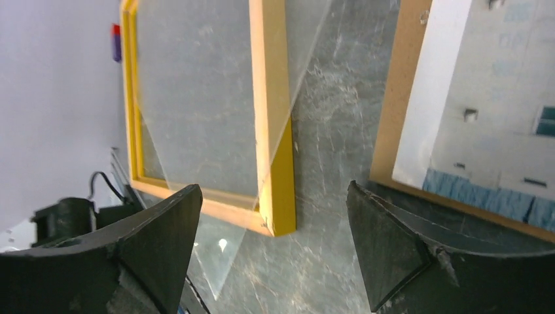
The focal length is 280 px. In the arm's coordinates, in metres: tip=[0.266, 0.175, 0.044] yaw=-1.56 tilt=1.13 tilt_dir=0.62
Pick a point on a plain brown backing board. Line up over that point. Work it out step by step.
Plain brown backing board: at (407, 65)
Where the gripper would land: (321, 183)
Gap right in the picture ~ 0.055 m
Gap up in the picture ~ 0.059 m
Picture right, in the arm's axes = (cos(yaw), sin(yaw)) = (cos(-1.56), sin(-1.56)) = (0.011, -1.000)
Picture up, in the arm's axes = (-sin(yaw), cos(yaw)) = (1.000, 0.011)
Move = gap right * picture right + gap up * picture up = 0.055 * (0.011, -1.000) + 0.059 * (1.000, 0.011) = (0.060, -0.054) m
Target = tip + move = (0.266, 0.175) + (0.060, -0.054) = (0.326, 0.121) m
Length of the move = sqrt(0.060**2 + (-0.054)**2) = 0.081 m
Lined up to begin with (within 0.02 m)? 0.081 >= 0.02, so no
